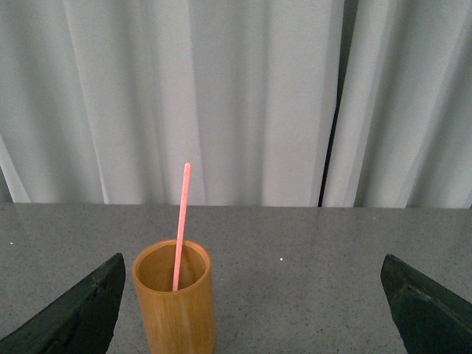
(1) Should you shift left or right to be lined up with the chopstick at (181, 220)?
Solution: left
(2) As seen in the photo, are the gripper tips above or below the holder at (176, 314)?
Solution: above
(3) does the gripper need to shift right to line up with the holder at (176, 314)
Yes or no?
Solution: no
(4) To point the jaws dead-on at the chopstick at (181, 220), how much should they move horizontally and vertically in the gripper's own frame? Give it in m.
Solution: 0.052 m to the left, 0.129 m down
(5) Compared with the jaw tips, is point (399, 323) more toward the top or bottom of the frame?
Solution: bottom
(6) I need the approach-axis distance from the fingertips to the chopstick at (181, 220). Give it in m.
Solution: about 0.206 m
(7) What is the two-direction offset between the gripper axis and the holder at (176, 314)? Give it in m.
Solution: 0.052 m to the left, 0.180 m down
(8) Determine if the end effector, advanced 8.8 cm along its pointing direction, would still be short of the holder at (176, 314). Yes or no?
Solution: yes
